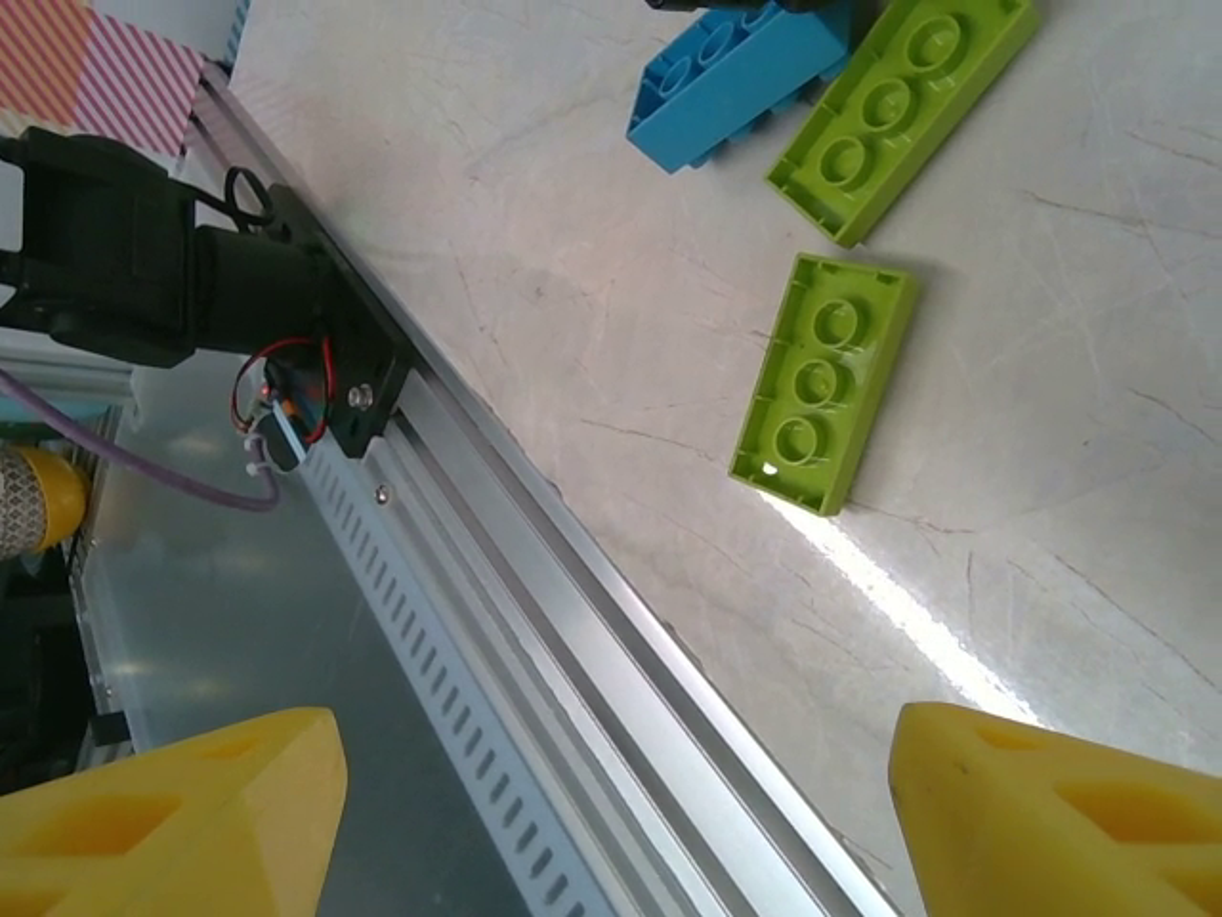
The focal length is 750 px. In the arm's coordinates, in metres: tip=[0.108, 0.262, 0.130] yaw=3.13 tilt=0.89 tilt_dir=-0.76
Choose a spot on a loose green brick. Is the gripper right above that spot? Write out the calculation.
Loose green brick: pixel (825, 381)
Spot straight below the gripper: (951, 637)
Error right in the image ≈ -0.026 m
Error up in the image ≈ 0.067 m
Image right, in the arm's axes = (cos(yaw), sin(yaw)) = (cos(3.13), sin(3.13)) = (-1.000, 0.012)
Image up, in the arm's axes = (-sin(yaw), cos(yaw)) = (-0.012, -1.000)
Move = error right × image right + error up × image up = -0.026 × (-1.000, 0.012) + 0.067 × (-0.012, -1.000) = (0.025, -0.067) m
Target = tip + move = (0.108, 0.262) + (0.025, -0.067) = (0.133, 0.195) m
Distance to move = √(0.025² + (-0.067)²) = 0.072 m
Lined up (within 0.02 m)? 0.072 ≥ 0.02, so no
